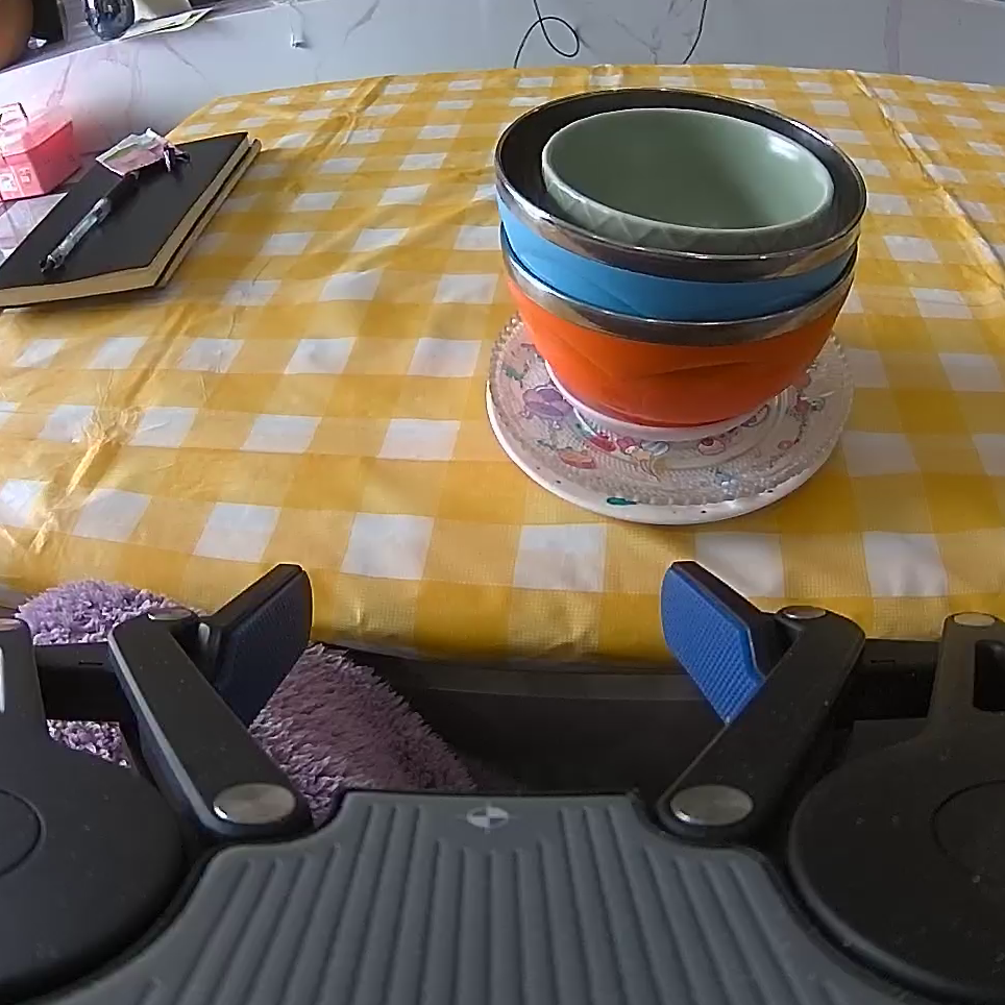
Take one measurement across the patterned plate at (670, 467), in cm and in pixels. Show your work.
Physical span ≈ 13.8 cm
Opposite edges: (488, 416), (839, 438)
Span in pixels = √((839 − 488)² + (438 − 416)²) = 352 px
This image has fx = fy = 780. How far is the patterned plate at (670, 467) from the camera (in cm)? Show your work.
Distance from the camera = focal length × physical span ÷ span in pixels = 780 × 13.8 ÷ 352 = 30.6 cm
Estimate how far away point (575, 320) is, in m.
0.240
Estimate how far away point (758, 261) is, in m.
0.210
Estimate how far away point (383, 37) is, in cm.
164.8
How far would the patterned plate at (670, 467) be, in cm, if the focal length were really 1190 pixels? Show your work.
Distance from the camera = focal length × physical span ÷ span in pixels = 1190 × 13.8 ÷ 352 = 46.7 cm
